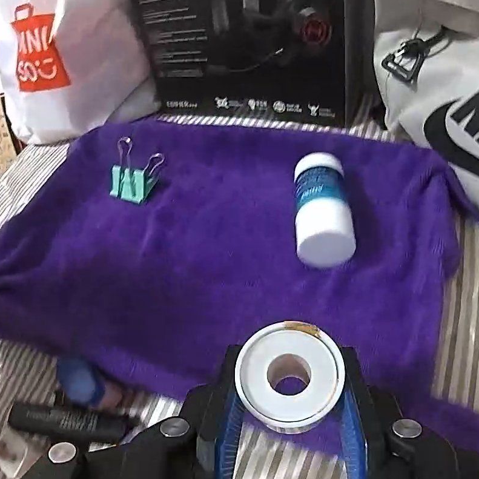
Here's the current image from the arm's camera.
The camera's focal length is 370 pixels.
- Which is nearer to us in this shot, the white tape roll or the purple towel?
- The white tape roll.
- is the white tape roll thinner than 5cm across
Write 1 for yes and 0 for no.
- 1
